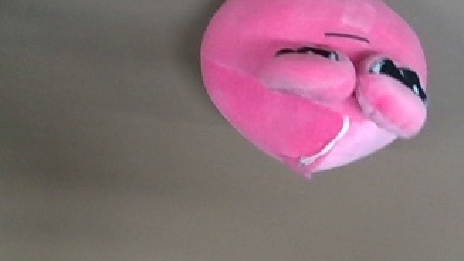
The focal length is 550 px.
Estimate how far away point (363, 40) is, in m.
0.40
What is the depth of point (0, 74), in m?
0.55
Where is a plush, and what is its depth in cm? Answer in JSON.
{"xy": [314, 68], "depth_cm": 33.8}
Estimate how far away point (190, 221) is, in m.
0.61
